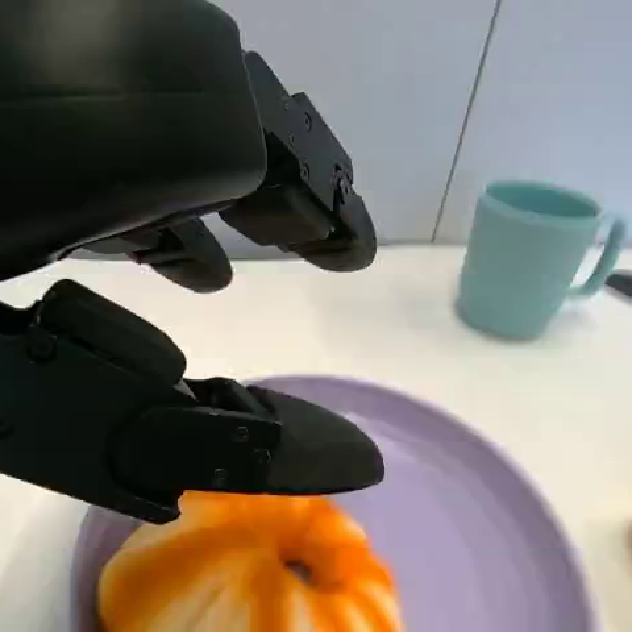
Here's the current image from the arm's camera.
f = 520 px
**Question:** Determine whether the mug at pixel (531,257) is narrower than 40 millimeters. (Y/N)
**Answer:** N

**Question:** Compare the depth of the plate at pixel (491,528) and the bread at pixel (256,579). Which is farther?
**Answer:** The plate is further away.

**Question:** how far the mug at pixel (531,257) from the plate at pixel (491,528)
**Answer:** About 170 millimeters.

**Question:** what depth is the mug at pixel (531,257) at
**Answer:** Roughly 318 millimeters.

